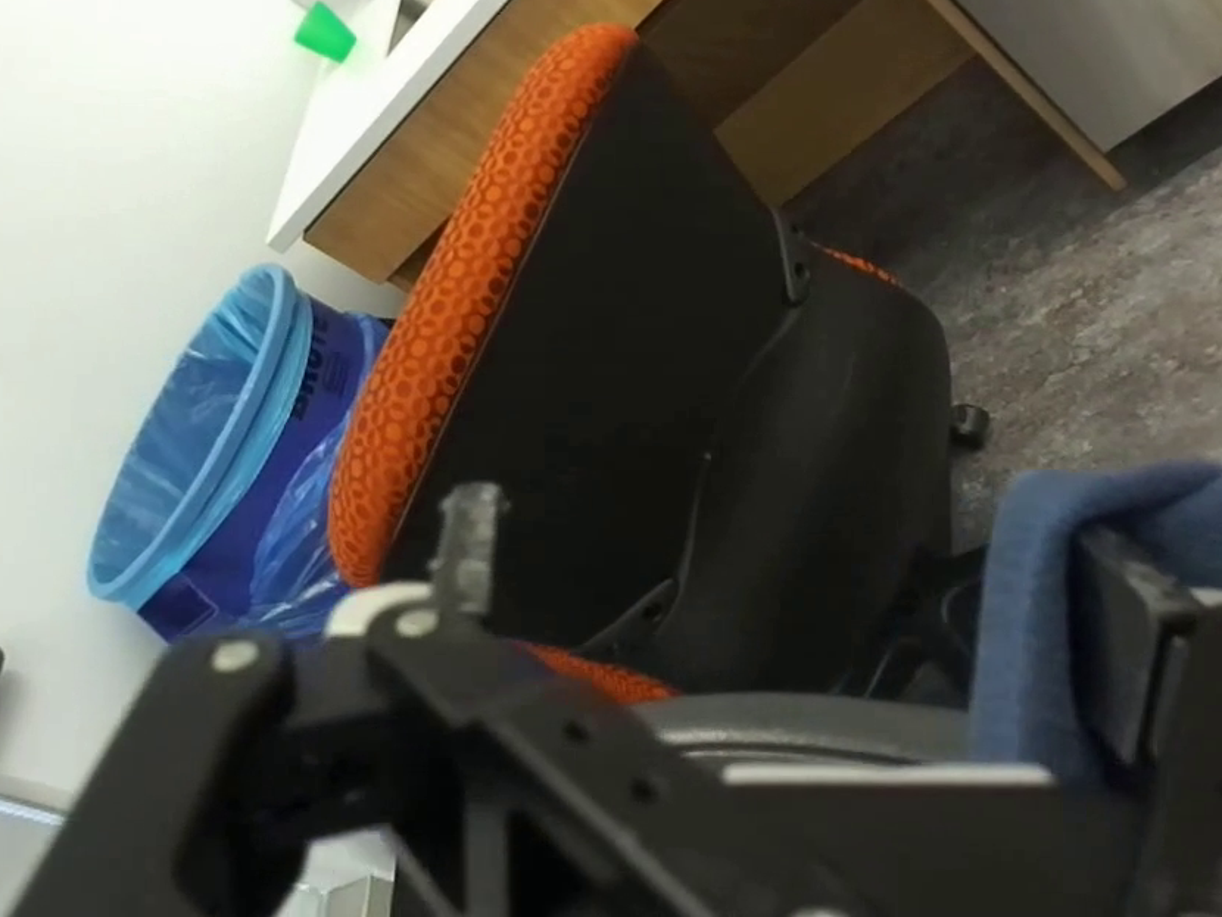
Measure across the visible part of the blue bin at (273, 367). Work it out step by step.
Actual size: about 47.0 cm
Edges: (143, 617), (310, 299)
Size in the image = sqrt((310 - 143)^2 + (617 - 299)^2) = 359 px
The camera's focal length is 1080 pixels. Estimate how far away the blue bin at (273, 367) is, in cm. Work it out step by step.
Depth = focal length * actual size / size in the image = 1080 * 47.0 / 359 = 141.4 cm
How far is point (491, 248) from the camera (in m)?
0.710
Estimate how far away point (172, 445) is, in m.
1.644
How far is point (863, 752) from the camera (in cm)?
28.5
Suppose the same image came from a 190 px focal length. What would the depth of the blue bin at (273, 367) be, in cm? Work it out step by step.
Depth = focal length * actual size / size in the image = 190 * 47.0 / 359 = 24.9 cm
